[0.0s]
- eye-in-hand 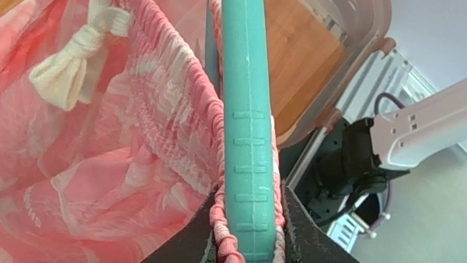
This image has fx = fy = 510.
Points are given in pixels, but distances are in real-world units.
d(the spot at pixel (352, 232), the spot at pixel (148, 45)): 60.2cm
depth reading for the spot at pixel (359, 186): 63.3cm
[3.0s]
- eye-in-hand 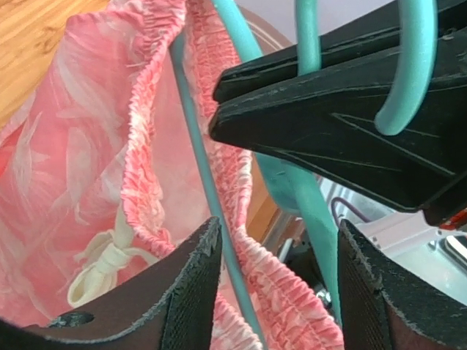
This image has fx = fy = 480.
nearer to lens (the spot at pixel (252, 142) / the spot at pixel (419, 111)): the spot at pixel (419, 111)
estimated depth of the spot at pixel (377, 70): 12.9cm
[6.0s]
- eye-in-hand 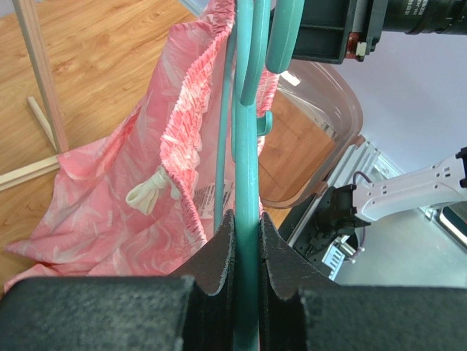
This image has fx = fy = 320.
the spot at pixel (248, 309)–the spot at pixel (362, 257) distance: 70.0cm
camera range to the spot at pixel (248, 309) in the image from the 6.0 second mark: 11.1cm
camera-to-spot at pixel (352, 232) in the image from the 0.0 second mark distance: 71.1cm
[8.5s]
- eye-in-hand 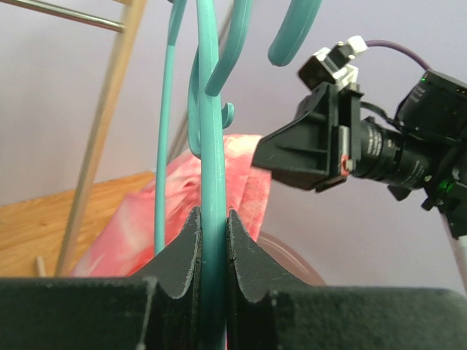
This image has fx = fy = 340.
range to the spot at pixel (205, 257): 11.4cm
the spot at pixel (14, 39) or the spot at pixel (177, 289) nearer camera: the spot at pixel (177, 289)
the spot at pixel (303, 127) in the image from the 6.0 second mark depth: 81.5cm
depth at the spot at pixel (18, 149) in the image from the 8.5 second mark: 70.5cm
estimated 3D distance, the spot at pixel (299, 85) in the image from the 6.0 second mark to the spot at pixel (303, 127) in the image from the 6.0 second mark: 10.8cm
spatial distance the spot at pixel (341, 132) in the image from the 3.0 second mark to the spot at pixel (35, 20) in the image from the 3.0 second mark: 68.4cm
